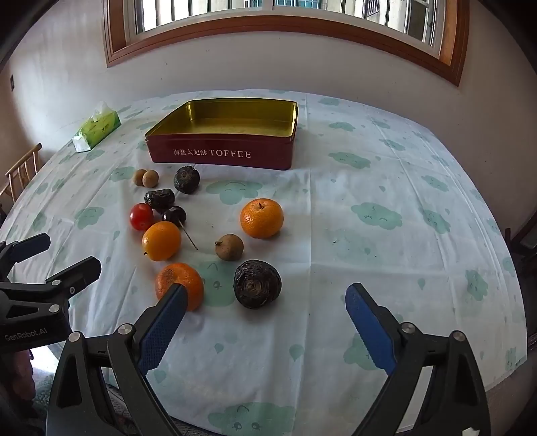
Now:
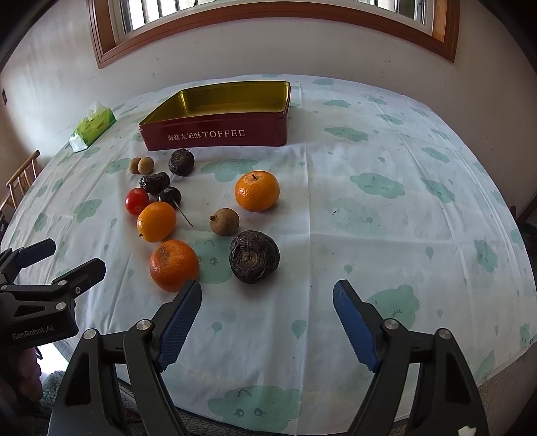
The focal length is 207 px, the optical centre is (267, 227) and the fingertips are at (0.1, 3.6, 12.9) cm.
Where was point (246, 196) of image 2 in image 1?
[251, 224]
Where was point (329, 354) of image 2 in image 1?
[323, 376]
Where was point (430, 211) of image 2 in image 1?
[426, 241]
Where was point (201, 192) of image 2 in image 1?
[206, 213]
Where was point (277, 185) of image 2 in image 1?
[281, 215]
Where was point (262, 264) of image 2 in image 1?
[265, 292]
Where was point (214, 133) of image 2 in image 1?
[221, 152]
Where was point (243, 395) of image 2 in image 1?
[242, 410]
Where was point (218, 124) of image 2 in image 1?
[225, 143]
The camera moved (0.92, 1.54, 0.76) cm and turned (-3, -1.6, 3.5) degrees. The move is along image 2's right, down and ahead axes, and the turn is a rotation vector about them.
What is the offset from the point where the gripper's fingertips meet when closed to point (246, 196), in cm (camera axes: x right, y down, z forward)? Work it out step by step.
Same point in image 1: (251, 224)
Lens distortion: small
Without the rotation = (251, 224) rotated by (3, 1.6, -3.5) degrees = (256, 214)
Shift in y = 214 - 196 = 18 px
Pixels from centre = 214 - 227 = -13 px
Depth = (focal length * move down - pixels from centre * move ahead) / shift = (207 * 1.54 - (-13) * 0.76) / 18 = (318.78 - (-9.88)) / 18 = 328.66 / 18 = 18.3 cm
Right of the camera = (x - centre x) * depth / focal length = (246 - 267) * 18.3 / 207 = -1.9 cm
Down from the camera = (y - centre y) * depth / focal length = (196 - 227) * 18.3 / 207 = -2.7 cm
From the fingertips = (right, down, depth) - fingertips = (-1.9, -2.7, 18.3) - (0.1, 3.6, 12.9) = (-2.0, -6.3, 5.4) cm
Between the fingers? no
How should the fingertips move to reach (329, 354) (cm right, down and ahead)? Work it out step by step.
Same point in image 1: (323, 376)
Lens distortion: too large to triangulate
Depth by eye ~ 12.4 cm
Right of the camera ~ 4.5 cm
Down from the camera ~ 9.1 cm
From the fingertips = (right, down, depth) - fingertips = (4.5, 9.1, 12.4) - (0.1, 3.6, 12.9) = (4.4, 5.5, -0.5) cm
Between the fingers? no
